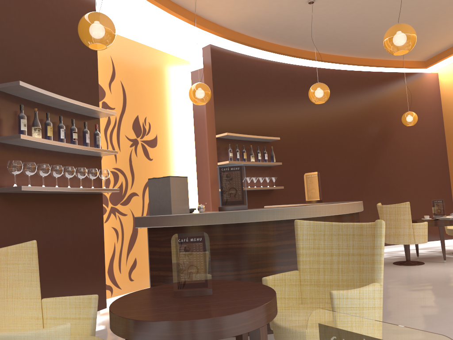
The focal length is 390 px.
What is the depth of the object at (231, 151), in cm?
631.3
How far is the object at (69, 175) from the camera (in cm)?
388.1
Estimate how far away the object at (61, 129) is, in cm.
385.0
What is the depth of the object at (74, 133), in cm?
399.9
